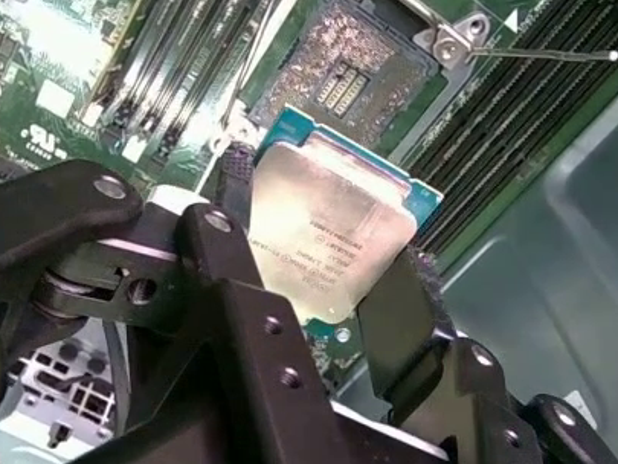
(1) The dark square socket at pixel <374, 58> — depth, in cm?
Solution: approximately 23.7 centimetres
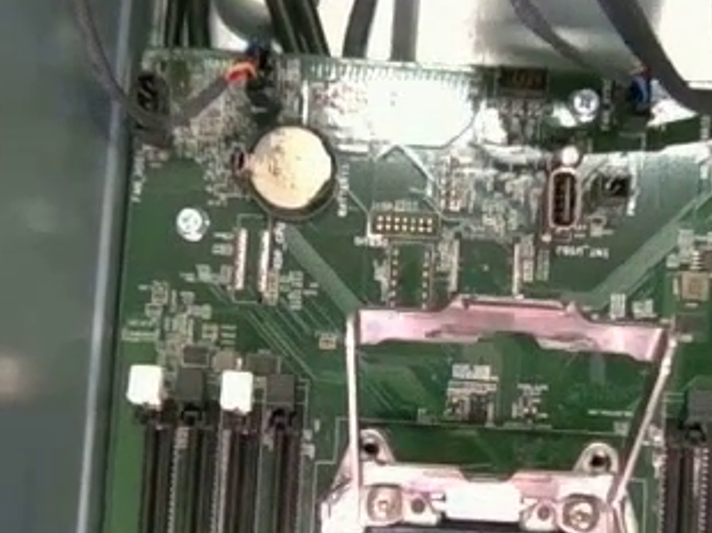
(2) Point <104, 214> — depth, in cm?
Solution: approximately 22.2 centimetres
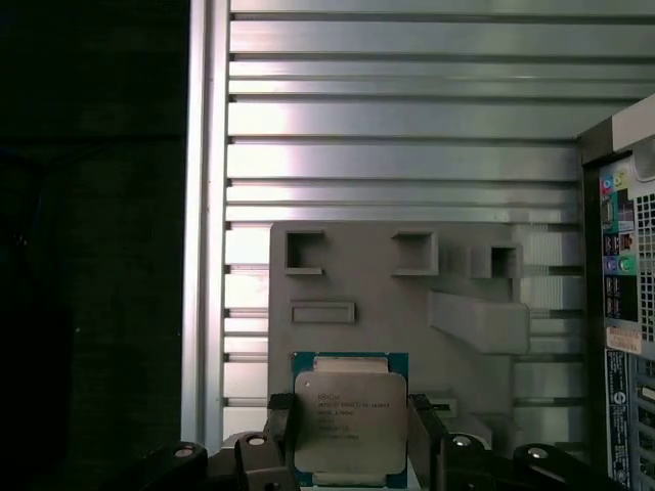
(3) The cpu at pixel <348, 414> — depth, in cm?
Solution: approximately 15.1 centimetres
